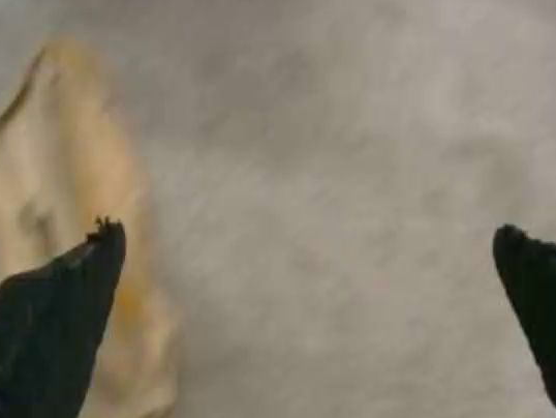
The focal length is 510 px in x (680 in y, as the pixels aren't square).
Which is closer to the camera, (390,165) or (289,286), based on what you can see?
(289,286)

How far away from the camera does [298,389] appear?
0.31 metres

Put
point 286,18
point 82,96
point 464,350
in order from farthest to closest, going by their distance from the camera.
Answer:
point 286,18, point 464,350, point 82,96

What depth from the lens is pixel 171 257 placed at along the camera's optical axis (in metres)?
0.31

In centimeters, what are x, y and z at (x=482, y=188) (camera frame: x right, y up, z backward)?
(18.3, 1.3, -45.2)

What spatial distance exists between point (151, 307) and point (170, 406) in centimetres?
4.2

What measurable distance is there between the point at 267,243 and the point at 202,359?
7.8 cm

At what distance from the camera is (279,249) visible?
0.34 meters

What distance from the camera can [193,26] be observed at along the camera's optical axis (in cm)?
39.3

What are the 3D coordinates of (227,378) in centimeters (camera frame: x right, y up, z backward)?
(-2.9, -7.5, -29.2)

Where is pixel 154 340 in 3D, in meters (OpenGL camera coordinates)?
(-0.068, -0.055, -0.274)

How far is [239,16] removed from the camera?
41.8 centimetres

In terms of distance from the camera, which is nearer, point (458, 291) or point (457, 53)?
point (458, 291)

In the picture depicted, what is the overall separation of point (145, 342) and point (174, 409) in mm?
32

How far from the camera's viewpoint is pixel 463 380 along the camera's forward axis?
35.9cm

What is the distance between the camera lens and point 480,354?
1.230 ft

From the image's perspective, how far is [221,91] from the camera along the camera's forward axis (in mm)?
379

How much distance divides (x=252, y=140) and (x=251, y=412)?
0.15 metres

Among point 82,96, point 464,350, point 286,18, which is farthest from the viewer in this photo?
point 286,18

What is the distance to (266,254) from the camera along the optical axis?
337 millimetres

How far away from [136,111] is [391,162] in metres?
0.20

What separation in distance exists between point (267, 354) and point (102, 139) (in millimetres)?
136
